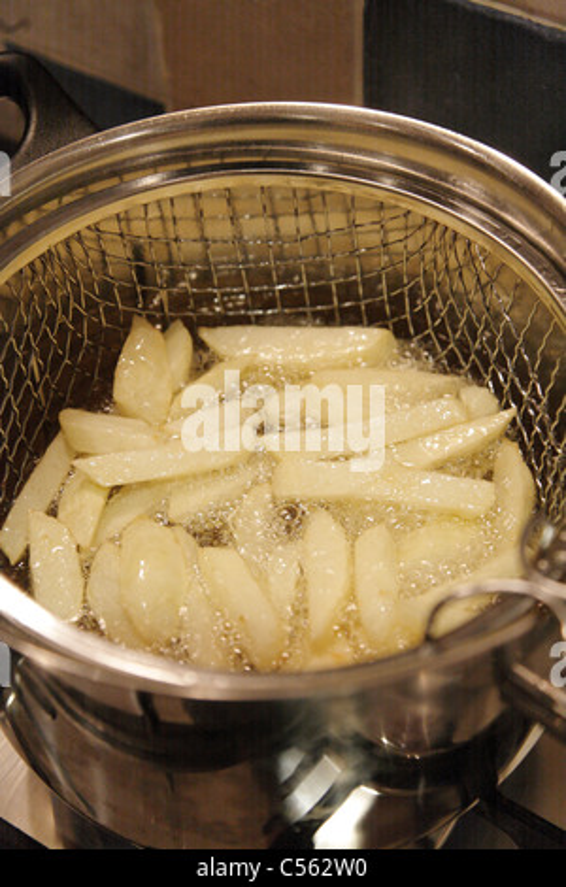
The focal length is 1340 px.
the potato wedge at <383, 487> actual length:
8 centimetres
